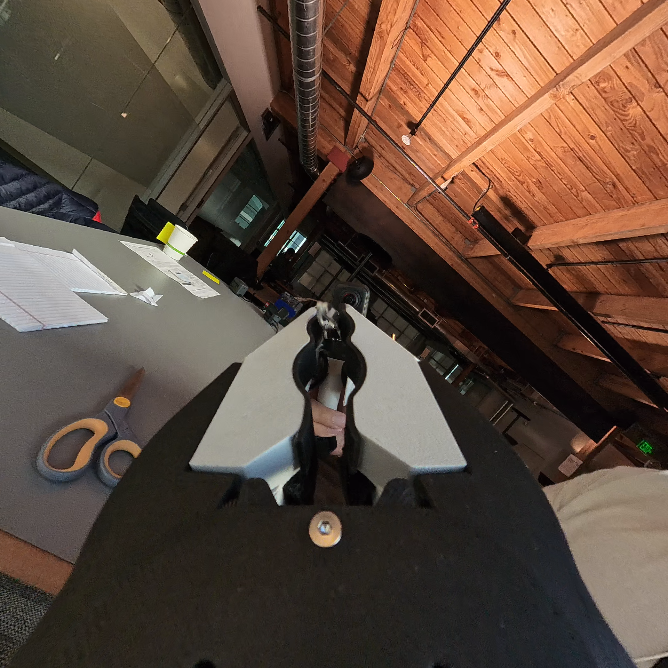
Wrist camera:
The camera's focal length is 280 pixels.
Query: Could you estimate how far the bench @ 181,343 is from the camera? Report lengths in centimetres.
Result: Looks like 56.7 cm.
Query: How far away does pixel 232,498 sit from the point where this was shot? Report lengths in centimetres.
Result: Maybe 6.0 cm.
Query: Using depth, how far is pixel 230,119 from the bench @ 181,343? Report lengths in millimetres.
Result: About 4396 mm.
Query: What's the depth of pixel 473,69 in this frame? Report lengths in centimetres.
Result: Somewhere near 229.8 cm.
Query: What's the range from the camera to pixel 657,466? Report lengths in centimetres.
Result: Depth: 481.2 cm.
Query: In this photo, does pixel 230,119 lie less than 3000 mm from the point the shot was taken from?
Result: no
